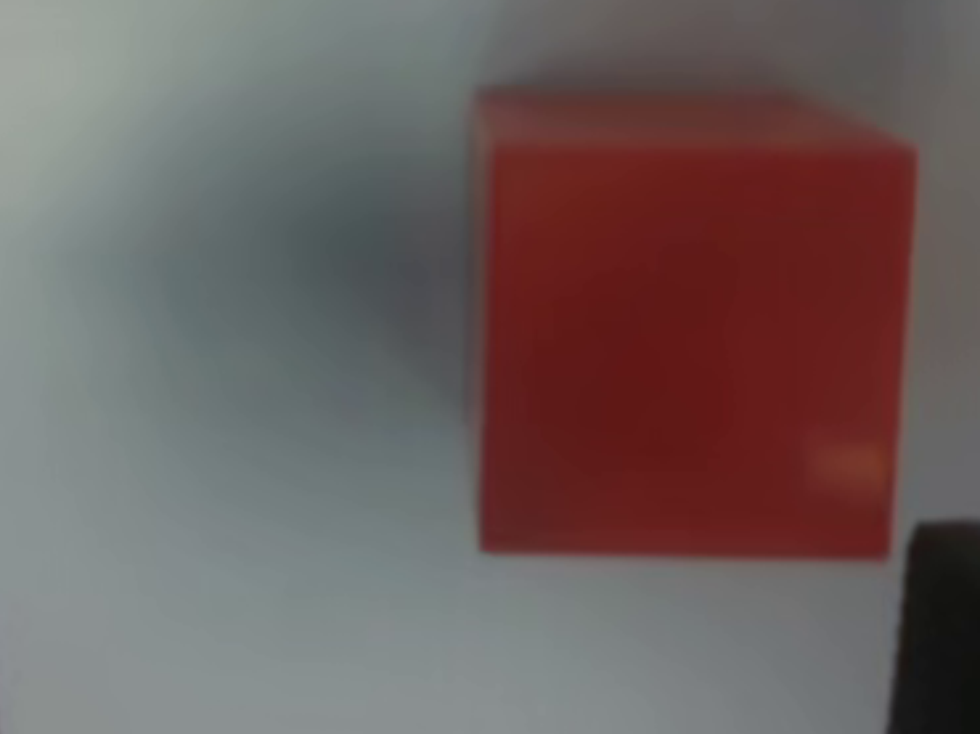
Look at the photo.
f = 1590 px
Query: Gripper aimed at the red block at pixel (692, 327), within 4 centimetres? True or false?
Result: True.
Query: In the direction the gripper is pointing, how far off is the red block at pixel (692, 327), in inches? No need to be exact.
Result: 1 inch.
